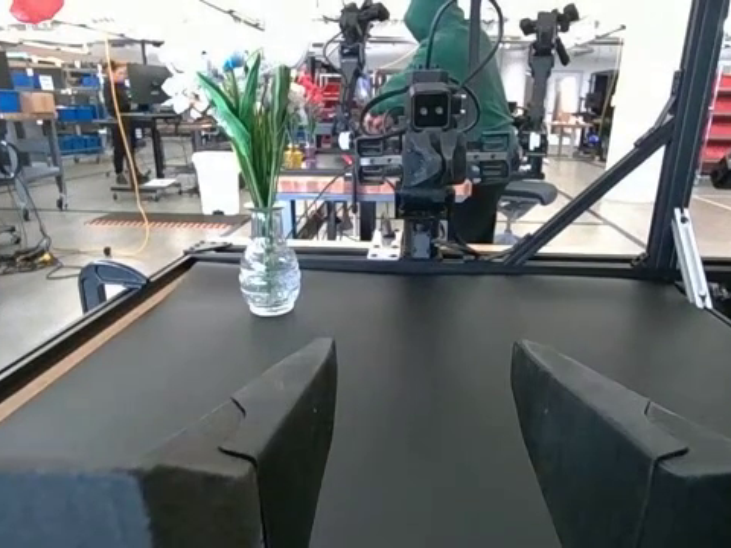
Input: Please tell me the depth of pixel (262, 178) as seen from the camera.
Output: approx. 55.9 centimetres
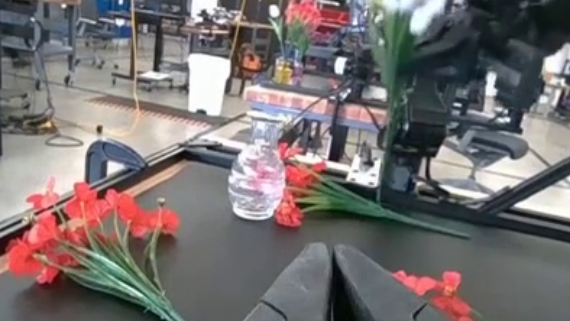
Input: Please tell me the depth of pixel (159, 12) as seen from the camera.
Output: approx. 502.6 centimetres
